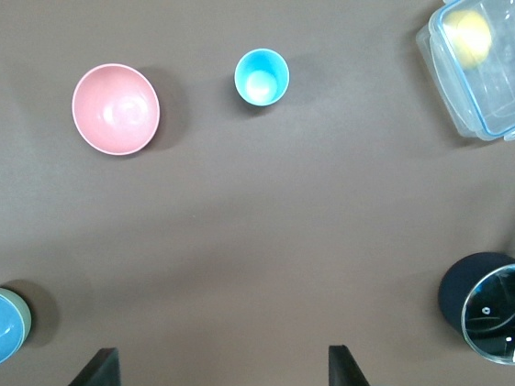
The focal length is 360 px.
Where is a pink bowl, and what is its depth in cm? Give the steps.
Location: (115, 104)
Edges: (115, 64), (115, 154)
Apparent size = 154 - 64 = 90 px
Real size: about 13.7 cm
Depth = focal length * real size / apparent size = 360 * 13.7 / 90 = 54.8 cm
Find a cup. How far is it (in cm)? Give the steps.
Location: (490, 289)
Edges: (489, 252), (489, 359)
Apparent size = 359 - 252 = 107 px
Real size: about 17.6 cm
Depth = focal length * real size / apparent size = 360 * 17.6 / 107 = 59.2 cm
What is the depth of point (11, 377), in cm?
69.4
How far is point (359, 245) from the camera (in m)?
0.619
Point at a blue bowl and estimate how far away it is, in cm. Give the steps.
Location: (262, 73)
Edges: (261, 49), (261, 105)
Apparent size = 105 - 49 = 56 px
Real size: about 8.5 cm
Depth = focal length * real size / apparent size = 360 * 8.5 / 56 = 54.6 cm
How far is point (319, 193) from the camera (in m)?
0.602
